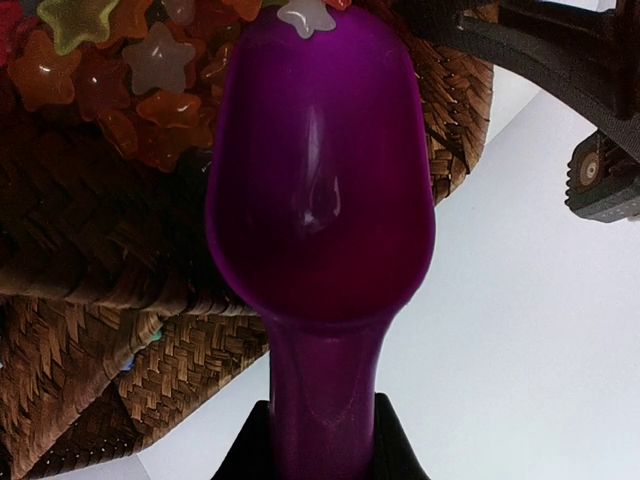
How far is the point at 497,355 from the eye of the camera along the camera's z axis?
38.5 centimetres

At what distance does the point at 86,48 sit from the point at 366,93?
8.2cm

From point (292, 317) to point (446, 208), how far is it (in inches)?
16.84

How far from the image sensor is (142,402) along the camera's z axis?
191 millimetres

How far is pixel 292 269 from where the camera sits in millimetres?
82

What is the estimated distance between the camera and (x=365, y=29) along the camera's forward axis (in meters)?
0.095

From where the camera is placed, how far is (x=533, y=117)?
0.417 m

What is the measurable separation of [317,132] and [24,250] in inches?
3.18

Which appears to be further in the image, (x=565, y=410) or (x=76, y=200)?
(x=565, y=410)

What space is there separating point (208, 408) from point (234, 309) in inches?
20.21

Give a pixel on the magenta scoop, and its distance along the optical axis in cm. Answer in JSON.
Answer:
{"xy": [320, 180], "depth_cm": 9.6}

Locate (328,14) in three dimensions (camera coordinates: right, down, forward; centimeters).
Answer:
(0.5, -7.1, 9.3)

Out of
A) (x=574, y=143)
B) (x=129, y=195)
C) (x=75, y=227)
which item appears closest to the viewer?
(x=75, y=227)

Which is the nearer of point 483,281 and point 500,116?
point 500,116

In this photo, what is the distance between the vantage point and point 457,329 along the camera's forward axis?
0.411 metres

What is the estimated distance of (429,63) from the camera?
0.347 feet

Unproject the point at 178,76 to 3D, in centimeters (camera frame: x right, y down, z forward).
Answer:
(-4.2, -5.1, 9.3)

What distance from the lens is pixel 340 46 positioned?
96 millimetres
